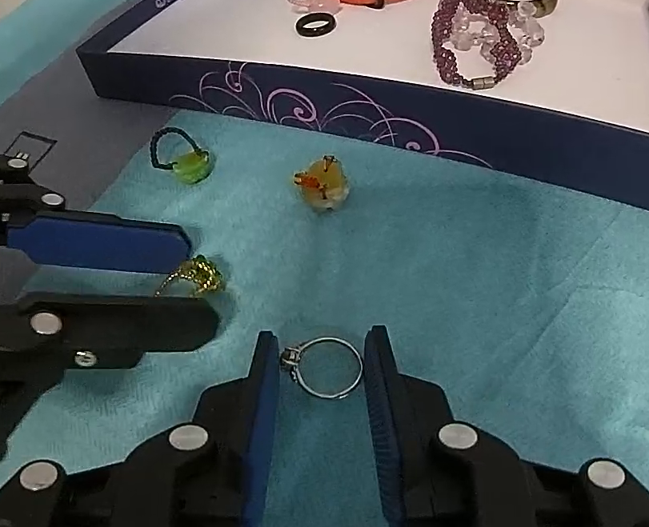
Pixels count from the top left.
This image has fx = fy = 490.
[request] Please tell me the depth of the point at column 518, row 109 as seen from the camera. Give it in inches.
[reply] 6 inches
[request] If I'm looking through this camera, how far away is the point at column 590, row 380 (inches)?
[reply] 5 inches
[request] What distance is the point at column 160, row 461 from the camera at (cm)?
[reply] 7 centimetres
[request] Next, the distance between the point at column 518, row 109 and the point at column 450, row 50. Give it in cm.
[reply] 7 centimetres
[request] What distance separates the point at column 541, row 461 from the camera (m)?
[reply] 0.11 metres
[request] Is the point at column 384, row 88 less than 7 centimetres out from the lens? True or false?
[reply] false
